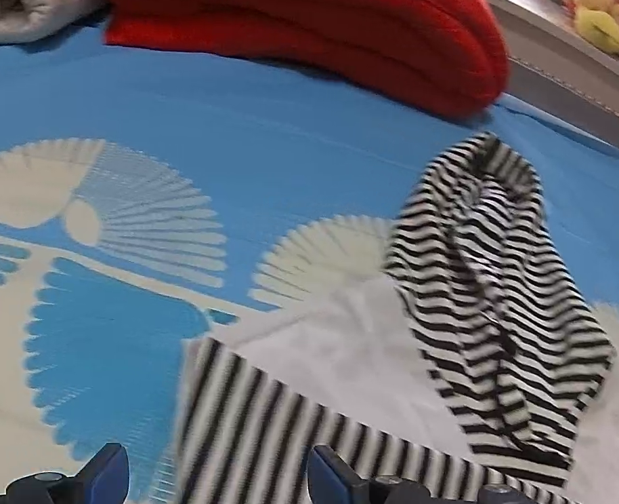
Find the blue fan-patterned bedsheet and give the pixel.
101,106
